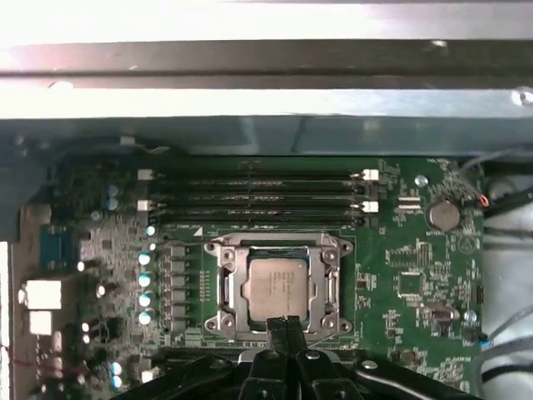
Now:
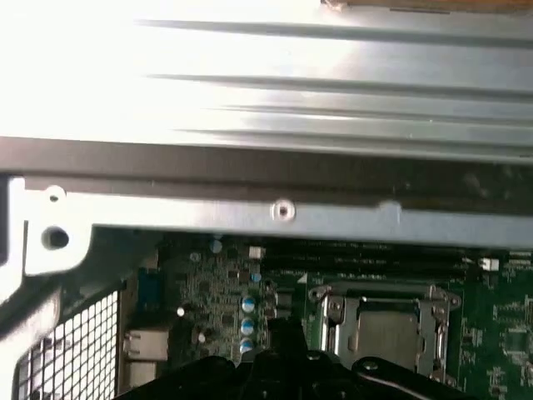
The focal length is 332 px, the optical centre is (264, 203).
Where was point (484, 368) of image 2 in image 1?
[379, 312]
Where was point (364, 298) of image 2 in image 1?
[254, 247]
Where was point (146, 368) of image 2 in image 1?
[42, 317]
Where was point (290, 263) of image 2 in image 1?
[185, 217]
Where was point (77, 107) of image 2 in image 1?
out of view
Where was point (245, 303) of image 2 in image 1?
[141, 256]
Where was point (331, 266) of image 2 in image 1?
[224, 218]
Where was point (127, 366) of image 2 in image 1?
[26, 315]
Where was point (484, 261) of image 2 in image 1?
[364, 204]
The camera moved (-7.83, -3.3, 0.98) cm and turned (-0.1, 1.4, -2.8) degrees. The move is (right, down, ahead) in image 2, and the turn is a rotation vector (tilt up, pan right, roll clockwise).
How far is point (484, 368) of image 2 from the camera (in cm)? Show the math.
Same point in image 1: (379, 312)
Lens distortion: small
With the camera's turn undone = (379, 312) rotated by (0.1, -1.4, 2.8) degrees = (365, 316)
Parallax in x = 365 - 484 = -119 px
Pixels from centre = 365 - 264 = 101 px
Depth = (focal length * move right - pixels from centre * move ahead) / parallax = (332 * (-7.83) - 101 * 0.98) / (-119) = (-2599.56 - 98.98) / (-119) = -2698.54 / (-119) = 22.7 cm
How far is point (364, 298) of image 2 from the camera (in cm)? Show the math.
Same point in image 1: (254, 247)
Lens distortion: small
With the camera's turn undone = (254, 247) rotated by (0.1, -1.4, 2.8) degrees = (244, 246)
Parallax in x = 244 - 364 = -120 px
Pixels from centre = 244 - 264 = -20 px
Depth = (focal length * move right - pixels from centre * move ahead) / parallax = (332 * (-7.83) - (-20) * 0.98) / (-120) = (-2599.56 - (-19.6)) / (-120) = -2579.96 / (-120) = 21.5 cm
